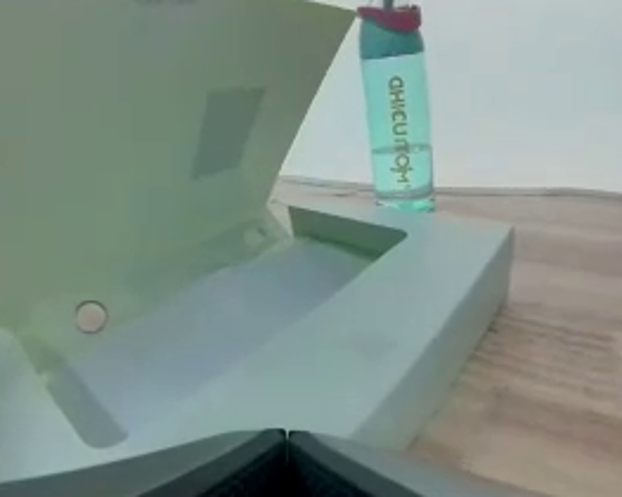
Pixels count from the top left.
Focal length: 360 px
distance from the open tray at <232, 308> to the point at <509, 173> in centimetres? Tell me briefly.

Close to 72.5 cm.

Compute the depth of the open tray at <232, 308> in camera coordinates. Report lengths in centimetres. Tell me briefly.

Roughly 28.3 cm from the viewpoint.

Could you estimate how far the point at <230, 410> is from the camera in centimetres? Tell me briefly.

Maybe 12.6 cm.

I'd like the distance from the camera to the point at <519, 86>. Report lengths in centimetres. Answer in a sentence.

I'd say 66.2 cm.

How far back is the point at <549, 102> relative to the point at <431, 183>, as seen by the camera in centimetres? Answer in a sentence.

The gap is 20.5 cm.

If you measured straight from the point at <549, 102> to the point at <230, 410> with a ruler, what would you get in centimetres? Tell me briefly.

Around 81.8 cm, point to point.

Any idea how far the point at <431, 183> is from the point at <519, 86> in centimetres? Tell me briefly.

Best guess: 44.8 cm.

Depth reading at the point at <509, 173> in centimetres? Answer in a sentence.

It's about 74.8 cm away.

